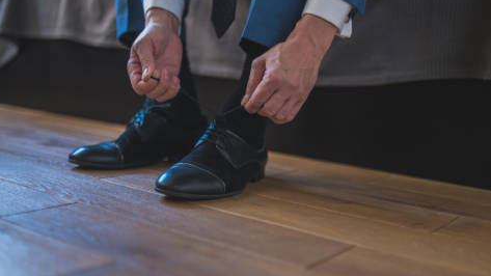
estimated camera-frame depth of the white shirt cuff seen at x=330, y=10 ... 125.2 cm
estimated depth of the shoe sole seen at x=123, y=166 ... 146.2 cm
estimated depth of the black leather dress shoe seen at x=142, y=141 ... 149.1 cm
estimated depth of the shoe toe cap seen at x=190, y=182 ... 126.9 cm
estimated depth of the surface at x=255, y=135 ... 138.8 cm
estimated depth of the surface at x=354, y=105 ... 165.1 cm
